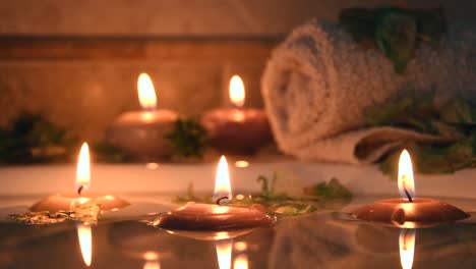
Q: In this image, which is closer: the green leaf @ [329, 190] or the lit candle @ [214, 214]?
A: the lit candle
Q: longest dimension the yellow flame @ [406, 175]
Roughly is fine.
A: about 20 mm
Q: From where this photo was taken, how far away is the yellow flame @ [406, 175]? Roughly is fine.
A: about 479 mm
